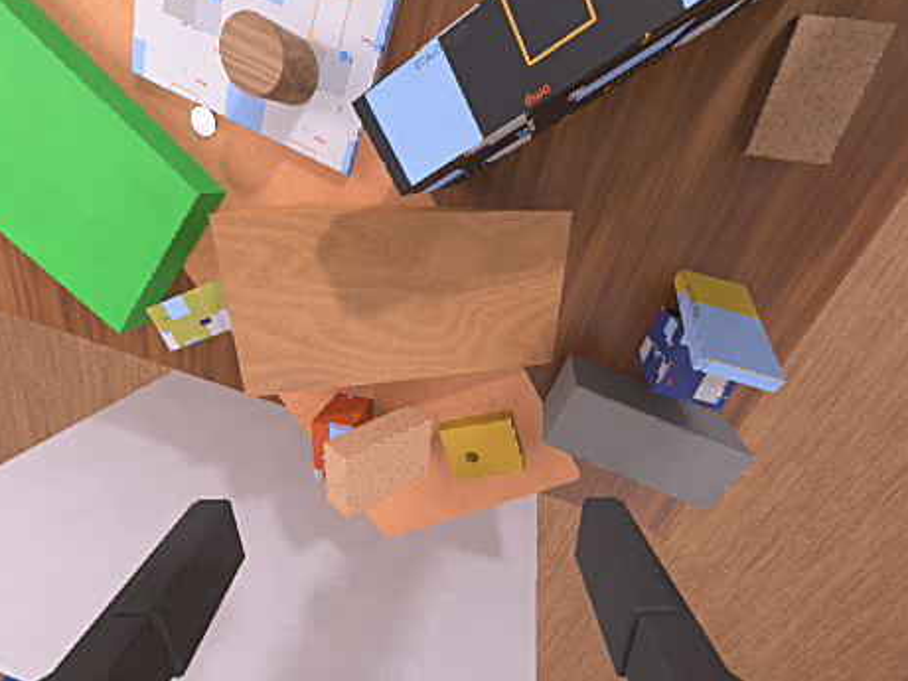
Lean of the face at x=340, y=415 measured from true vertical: 0°
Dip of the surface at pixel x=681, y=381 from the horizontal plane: 0°
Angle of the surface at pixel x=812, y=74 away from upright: 90°
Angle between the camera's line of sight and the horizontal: 67°
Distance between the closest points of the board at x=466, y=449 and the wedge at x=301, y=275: 4 cm
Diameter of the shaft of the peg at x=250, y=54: 4 cm
